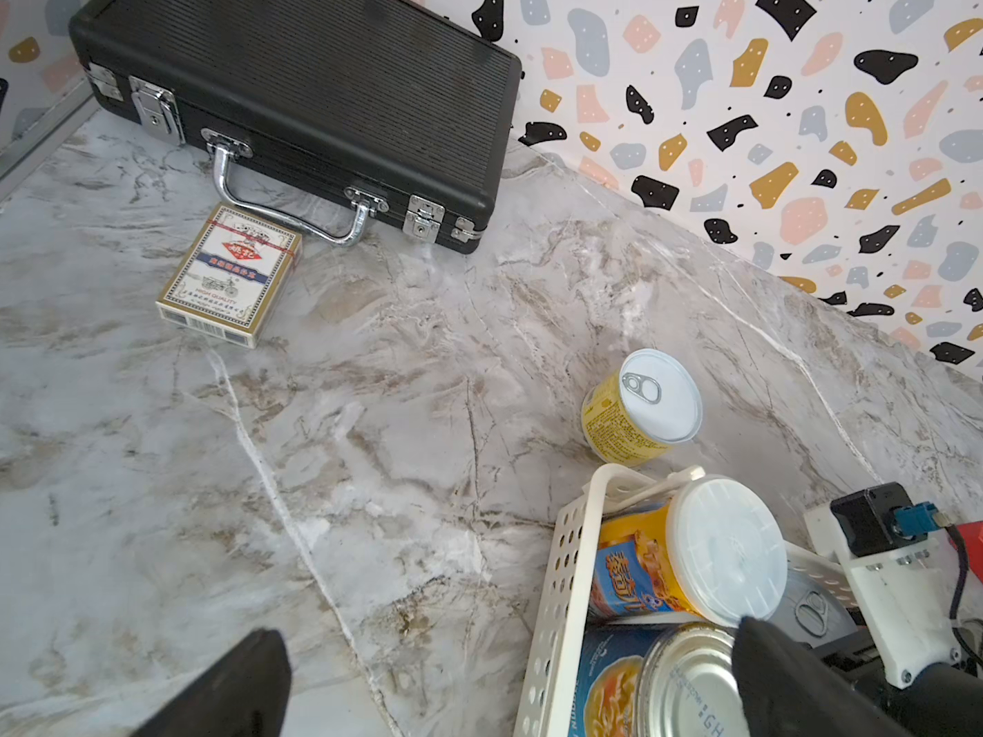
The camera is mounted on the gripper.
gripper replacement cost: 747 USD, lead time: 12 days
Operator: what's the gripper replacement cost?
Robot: 747 USD
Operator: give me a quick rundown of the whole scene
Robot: A marble-look surface holds a black case with a metal handle, a small box with a red logo and a small yellow can. A white perforated basket at the lower right is packed with cans and a lidded tub, next to some robot hardware. The backdrop is white with a colourful terrazzo-style pattern.
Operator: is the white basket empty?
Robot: No, it has cans and a tub in it.
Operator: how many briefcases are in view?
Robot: There is one briefcase.
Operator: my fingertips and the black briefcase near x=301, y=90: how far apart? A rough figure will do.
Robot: 391 mm
